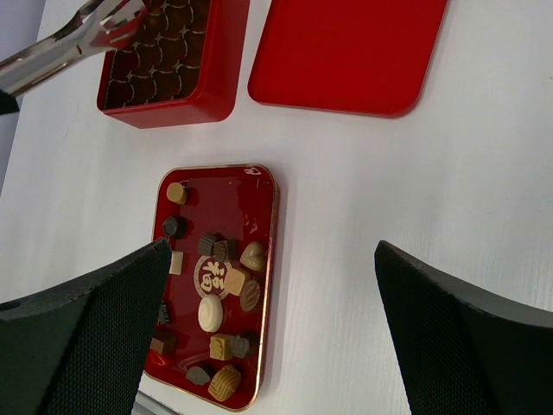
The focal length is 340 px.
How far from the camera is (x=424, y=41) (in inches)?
11.53

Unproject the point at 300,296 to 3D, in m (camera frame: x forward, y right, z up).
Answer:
(0.320, 0.021, -0.085)

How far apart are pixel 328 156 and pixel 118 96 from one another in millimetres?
288

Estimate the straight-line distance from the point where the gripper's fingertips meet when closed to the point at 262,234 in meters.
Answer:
0.199

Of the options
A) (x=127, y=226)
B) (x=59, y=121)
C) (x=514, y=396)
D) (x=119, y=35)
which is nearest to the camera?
(x=514, y=396)

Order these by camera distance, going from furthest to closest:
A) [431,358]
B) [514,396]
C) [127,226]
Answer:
[127,226] > [431,358] > [514,396]

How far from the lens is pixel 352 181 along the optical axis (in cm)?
31.1

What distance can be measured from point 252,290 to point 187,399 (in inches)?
6.12

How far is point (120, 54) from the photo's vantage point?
44.3cm

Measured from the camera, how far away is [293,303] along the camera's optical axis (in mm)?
322

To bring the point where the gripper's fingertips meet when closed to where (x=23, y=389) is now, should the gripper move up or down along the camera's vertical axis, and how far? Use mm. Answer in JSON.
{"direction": "down", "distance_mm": 18}

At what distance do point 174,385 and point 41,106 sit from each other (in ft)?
1.932

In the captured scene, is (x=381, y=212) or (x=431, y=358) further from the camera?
(x=381, y=212)

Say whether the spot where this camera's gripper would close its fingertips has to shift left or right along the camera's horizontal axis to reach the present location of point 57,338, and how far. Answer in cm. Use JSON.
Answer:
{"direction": "left", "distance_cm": 4.6}

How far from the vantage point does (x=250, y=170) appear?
0.353 meters

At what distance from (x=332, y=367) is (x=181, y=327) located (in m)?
0.180

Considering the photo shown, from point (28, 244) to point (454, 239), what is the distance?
2.180ft

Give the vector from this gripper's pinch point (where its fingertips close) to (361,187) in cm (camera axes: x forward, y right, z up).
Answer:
(15.7, 7.9, 3.6)

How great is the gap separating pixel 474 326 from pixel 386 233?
220mm

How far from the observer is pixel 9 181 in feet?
2.166

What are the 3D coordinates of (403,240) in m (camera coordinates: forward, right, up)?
(0.282, 0.104, -0.028)

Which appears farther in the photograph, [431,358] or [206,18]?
[206,18]

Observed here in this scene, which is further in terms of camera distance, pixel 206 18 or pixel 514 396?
pixel 206 18

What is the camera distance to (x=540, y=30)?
255mm

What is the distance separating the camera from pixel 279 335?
0.324 m

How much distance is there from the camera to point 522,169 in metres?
0.248

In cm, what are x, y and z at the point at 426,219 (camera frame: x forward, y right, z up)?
(27.5, 12.1, -1.0)
